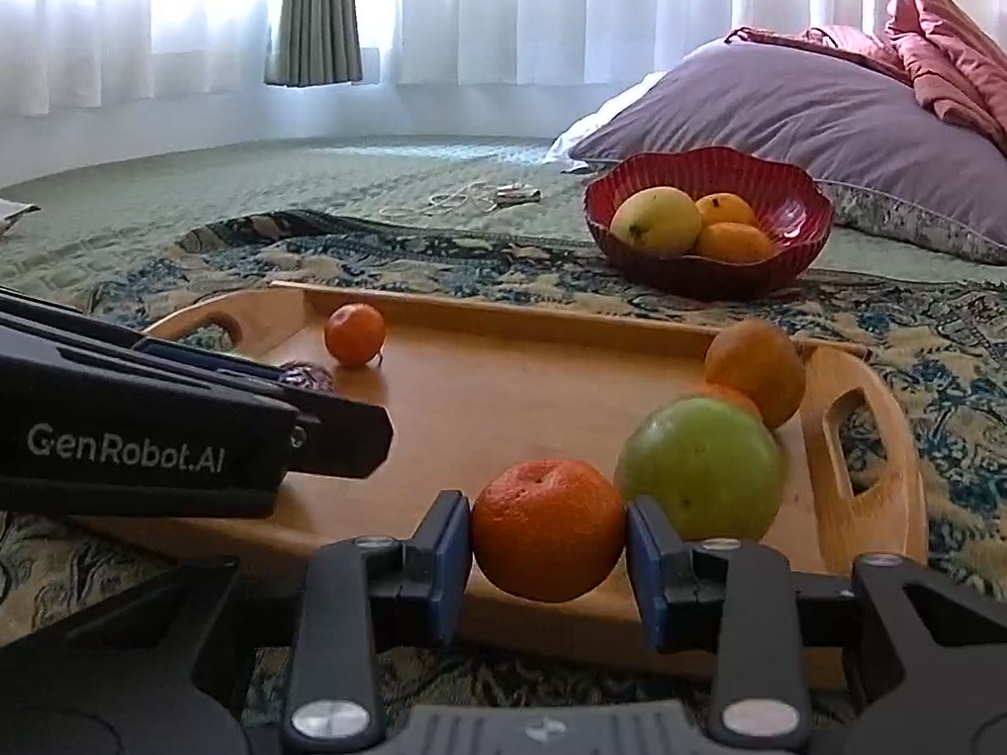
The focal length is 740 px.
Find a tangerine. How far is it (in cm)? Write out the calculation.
Position in the image: (753, 357)
Edges: (716, 335), (801, 398)
Apparent span = sqrt((801 - 716)^2 + (398 - 335)^2) = 106 px
Real span: about 4.9 cm
Distance from the camera = focal length * real span / apparent span = 740 * 4.9 / 106 = 34.2 cm
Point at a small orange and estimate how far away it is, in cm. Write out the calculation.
Position in the image: (549, 522)
Edges: (548, 460), (548, 602)
Apparent span = 602 - 460 = 142 px
Real span: about 2.7 cm
Distance from the camera = focal length * real span / apparent span = 740 * 2.7 / 142 = 14.1 cm
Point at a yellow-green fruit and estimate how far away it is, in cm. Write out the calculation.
Position in the image: (659, 219)
Edges: (623, 201), (697, 238)
Apparent span = sqrt((697 - 623)^2 + (238 - 201)^2) = 83 px
Real span: about 6.7 cm
Distance from the camera = focal length * real span / apparent span = 740 * 6.7 / 83 = 59.7 cm
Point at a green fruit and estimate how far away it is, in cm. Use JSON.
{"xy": [714, 469], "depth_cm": 21.8}
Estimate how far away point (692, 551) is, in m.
0.104
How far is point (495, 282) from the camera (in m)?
0.567
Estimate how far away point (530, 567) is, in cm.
13.1
